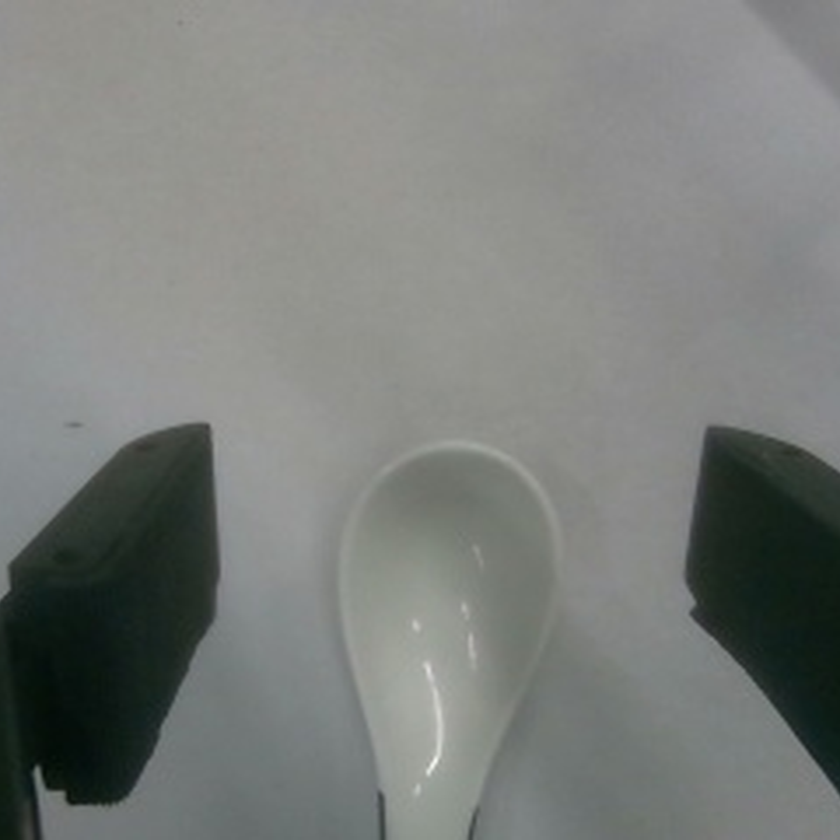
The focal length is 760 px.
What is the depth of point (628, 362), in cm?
16.9
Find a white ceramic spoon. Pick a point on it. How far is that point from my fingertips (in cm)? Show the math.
Where the fingertips would meet: pixel (444, 464), depth ≈ 11.2 cm
White ceramic spoon: pixel (453, 614), depth ≈ 15.8 cm
Forward = object depth − fingertip depth = 15.8 − 11.2 = 4.6 cm
Right of the fingertips ≈ 0.6 cm
Down from the fingertips ≈ 3.4 cm
Total distance = √(forward² + right² + down²) = √(4.6² + 0.6² + 3.4²) = 5.8 cm
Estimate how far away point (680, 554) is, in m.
0.162
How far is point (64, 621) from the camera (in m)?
0.066
